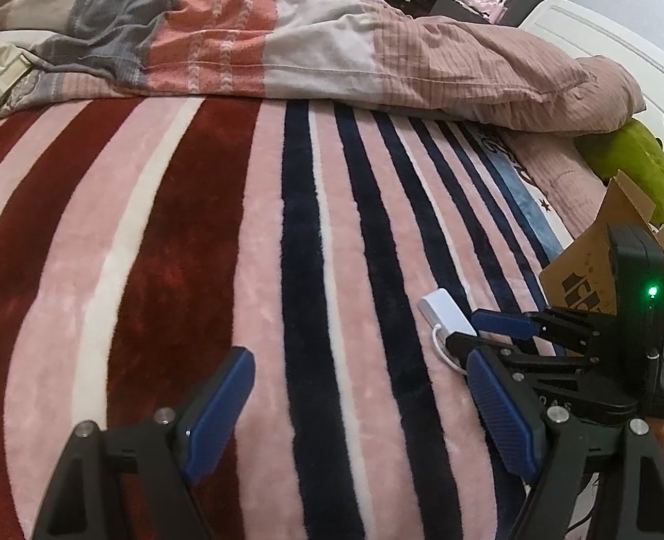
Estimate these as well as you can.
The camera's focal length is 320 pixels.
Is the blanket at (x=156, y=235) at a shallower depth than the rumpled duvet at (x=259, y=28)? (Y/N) Y
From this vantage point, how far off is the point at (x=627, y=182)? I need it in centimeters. roughly 23.0cm
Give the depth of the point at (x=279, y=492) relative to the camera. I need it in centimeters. roughly 13.5cm
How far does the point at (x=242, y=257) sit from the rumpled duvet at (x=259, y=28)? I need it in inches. roughly 12.5in
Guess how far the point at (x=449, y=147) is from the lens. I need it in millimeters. roughly 470mm
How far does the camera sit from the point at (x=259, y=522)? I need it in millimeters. roughly 122mm
